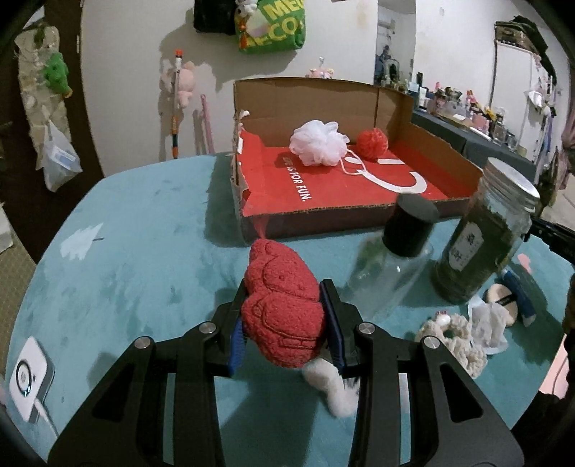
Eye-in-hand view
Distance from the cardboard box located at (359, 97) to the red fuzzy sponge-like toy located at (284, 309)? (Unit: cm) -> 43 centimeters
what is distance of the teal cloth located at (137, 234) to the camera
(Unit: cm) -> 23 centimeters
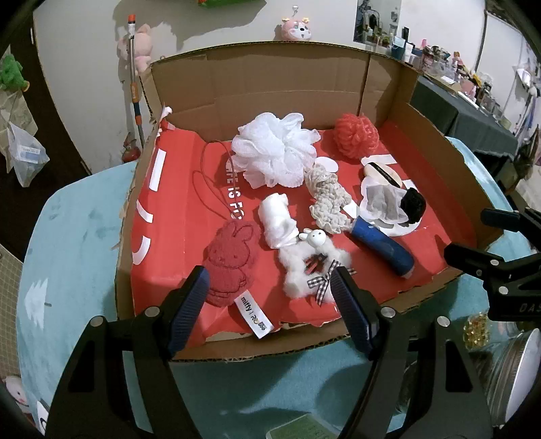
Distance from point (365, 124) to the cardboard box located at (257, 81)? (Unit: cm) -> 14 centimeters
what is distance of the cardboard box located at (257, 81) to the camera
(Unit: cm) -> 22 centimeters
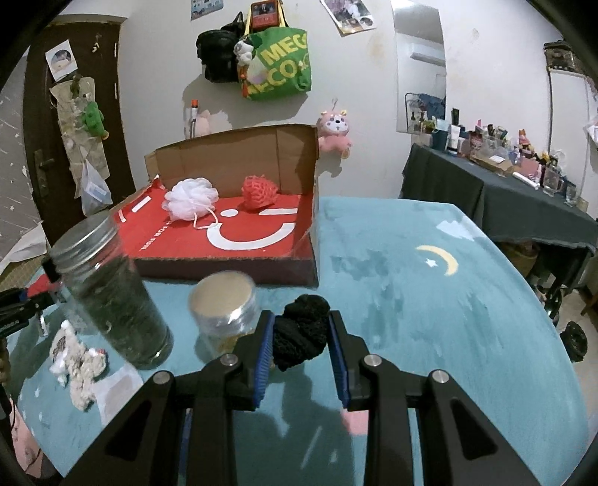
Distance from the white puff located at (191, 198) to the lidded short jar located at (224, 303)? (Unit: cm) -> 30 centimeters
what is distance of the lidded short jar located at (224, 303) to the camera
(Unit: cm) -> 11 centimeters
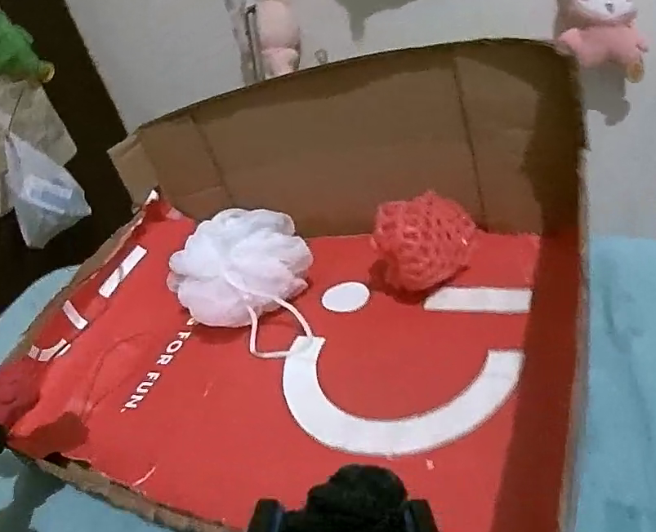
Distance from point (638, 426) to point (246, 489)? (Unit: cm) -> 19 centimeters
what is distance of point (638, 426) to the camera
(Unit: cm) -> 19 centimeters
